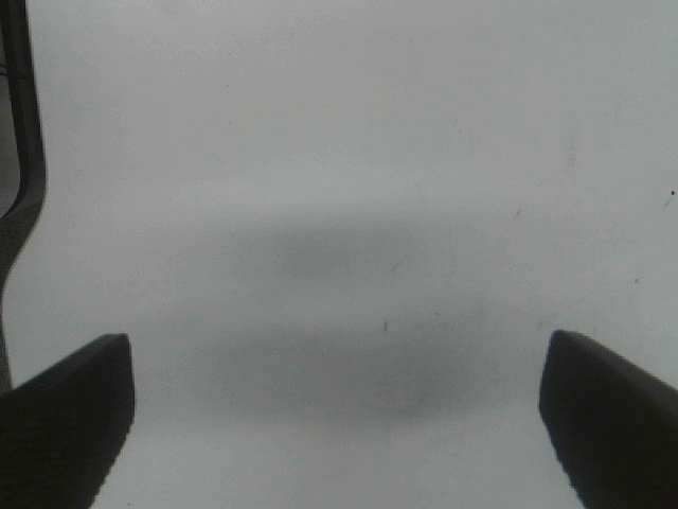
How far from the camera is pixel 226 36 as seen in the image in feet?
0.677

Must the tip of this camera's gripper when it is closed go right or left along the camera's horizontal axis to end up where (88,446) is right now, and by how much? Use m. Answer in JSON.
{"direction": "left", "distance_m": 0.047}

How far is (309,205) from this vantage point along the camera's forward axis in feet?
0.742

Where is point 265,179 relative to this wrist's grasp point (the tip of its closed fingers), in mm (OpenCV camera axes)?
(-31, -54, 100)

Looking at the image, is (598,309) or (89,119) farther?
(598,309)

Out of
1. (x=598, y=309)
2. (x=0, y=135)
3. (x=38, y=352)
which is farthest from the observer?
(x=598, y=309)

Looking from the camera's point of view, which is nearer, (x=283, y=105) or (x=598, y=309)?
(x=283, y=105)

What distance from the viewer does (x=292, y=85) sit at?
214 millimetres

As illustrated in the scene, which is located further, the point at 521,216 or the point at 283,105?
the point at 521,216

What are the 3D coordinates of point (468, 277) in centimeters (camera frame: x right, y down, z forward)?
(6.1, 2.0, 24.7)

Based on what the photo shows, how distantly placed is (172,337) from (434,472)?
147 millimetres

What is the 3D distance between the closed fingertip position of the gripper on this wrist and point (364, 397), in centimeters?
14.0

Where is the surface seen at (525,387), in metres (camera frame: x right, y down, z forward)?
(0.094, 0.077, 0.266)

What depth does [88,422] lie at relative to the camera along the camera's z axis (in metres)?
0.099

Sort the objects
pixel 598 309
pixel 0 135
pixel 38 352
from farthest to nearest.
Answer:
pixel 598 309 → pixel 38 352 → pixel 0 135

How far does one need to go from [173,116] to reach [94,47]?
3.6 cm

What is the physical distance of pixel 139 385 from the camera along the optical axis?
0.231 m

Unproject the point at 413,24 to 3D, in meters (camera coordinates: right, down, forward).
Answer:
(0.031, -0.085, 0.217)

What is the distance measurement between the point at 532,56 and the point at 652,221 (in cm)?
10.1

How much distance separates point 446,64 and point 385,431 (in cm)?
17.2

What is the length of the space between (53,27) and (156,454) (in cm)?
18.2

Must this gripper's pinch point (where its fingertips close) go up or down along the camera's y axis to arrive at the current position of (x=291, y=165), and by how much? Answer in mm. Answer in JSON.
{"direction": "up", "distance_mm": 59}

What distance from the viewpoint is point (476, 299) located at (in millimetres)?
250

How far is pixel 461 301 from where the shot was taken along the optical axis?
24.9 cm

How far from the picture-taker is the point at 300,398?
0.246 meters

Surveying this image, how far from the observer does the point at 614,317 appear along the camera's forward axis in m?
0.266

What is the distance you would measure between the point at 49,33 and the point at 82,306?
106mm
